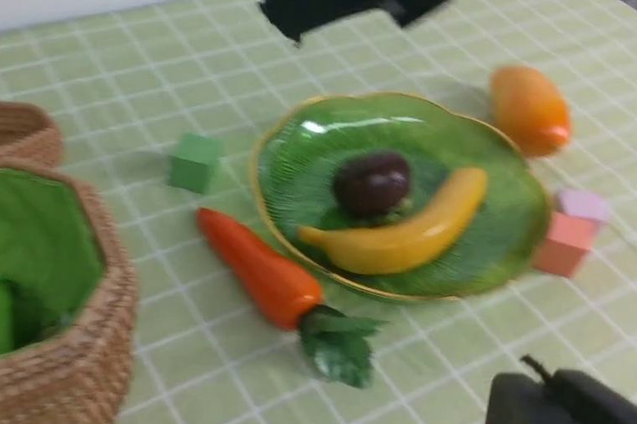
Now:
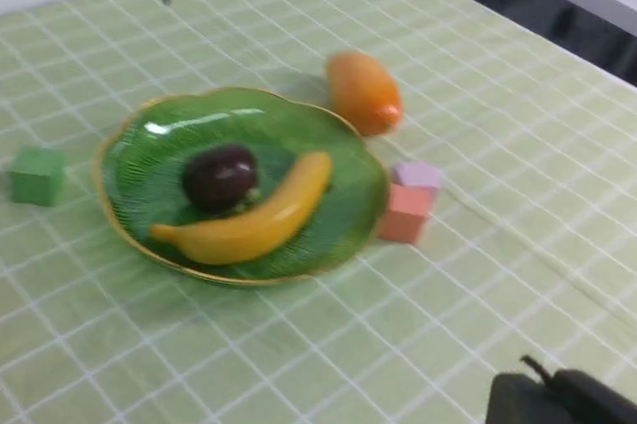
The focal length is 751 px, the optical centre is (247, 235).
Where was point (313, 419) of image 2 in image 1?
out of view
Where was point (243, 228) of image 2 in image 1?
[391, 240]
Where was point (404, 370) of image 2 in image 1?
hidden
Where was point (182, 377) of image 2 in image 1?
[317, 383]
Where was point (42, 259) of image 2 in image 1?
[192, 245]
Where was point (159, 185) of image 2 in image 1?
[309, 185]
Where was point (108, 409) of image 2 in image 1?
[245, 403]
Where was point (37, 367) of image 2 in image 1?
[181, 350]
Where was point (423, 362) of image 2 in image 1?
hidden
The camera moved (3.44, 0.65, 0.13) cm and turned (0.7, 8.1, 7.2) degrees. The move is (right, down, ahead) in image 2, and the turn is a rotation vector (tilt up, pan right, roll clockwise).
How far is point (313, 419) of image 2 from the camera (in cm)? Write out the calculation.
In image 1: out of view, so can't triangulate
Depth ≈ 52.6 cm
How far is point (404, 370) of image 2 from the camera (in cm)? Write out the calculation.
In image 1: hidden, so can't triangulate
Depth ≈ 56.9 cm
